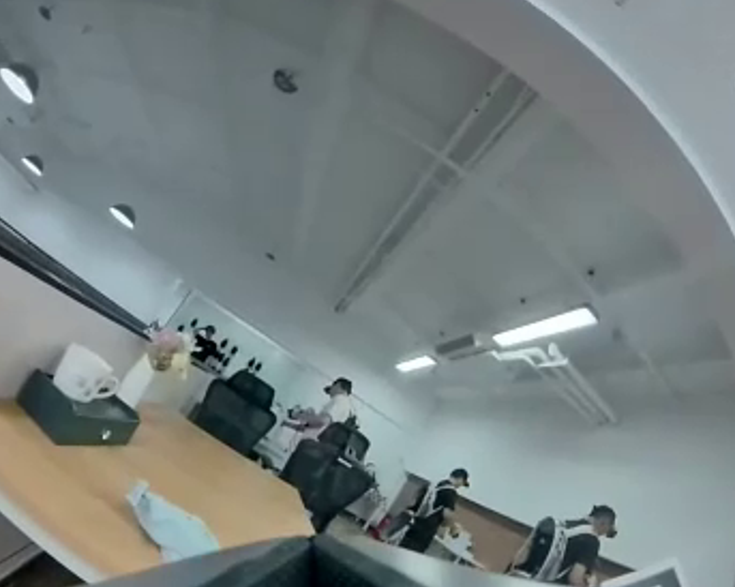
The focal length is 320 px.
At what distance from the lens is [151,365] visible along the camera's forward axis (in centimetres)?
76.1

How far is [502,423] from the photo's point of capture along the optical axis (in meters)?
4.342

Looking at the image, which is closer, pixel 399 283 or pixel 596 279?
pixel 596 279

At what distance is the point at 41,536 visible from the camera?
194mm

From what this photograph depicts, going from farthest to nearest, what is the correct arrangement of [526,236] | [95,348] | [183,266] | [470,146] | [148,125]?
[183,266] > [148,125] > [526,236] > [470,146] > [95,348]

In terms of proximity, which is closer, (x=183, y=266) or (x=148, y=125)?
(x=148, y=125)

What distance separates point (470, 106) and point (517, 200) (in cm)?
85.0

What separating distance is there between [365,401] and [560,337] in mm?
3315

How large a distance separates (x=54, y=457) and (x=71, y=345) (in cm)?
22.4

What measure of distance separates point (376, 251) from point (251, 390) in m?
2.720

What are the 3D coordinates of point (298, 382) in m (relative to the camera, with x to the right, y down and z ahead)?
(-1.176, 1.528, 5.333)

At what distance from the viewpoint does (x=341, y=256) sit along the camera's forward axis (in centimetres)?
498.2

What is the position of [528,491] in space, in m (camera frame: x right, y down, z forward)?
(1.968, 2.156, 3.156)

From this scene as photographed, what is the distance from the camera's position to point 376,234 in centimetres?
420.0

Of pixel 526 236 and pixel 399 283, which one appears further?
pixel 399 283

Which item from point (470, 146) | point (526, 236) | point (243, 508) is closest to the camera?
point (243, 508)

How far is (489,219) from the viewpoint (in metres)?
3.057

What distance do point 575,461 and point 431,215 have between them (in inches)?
117.98

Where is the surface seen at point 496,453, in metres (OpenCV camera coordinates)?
(1.855, 2.095, 4.016)

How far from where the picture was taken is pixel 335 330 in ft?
18.504

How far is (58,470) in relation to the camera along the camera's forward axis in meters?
0.300

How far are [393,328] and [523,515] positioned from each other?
3.672 metres

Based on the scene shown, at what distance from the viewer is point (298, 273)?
5744 mm
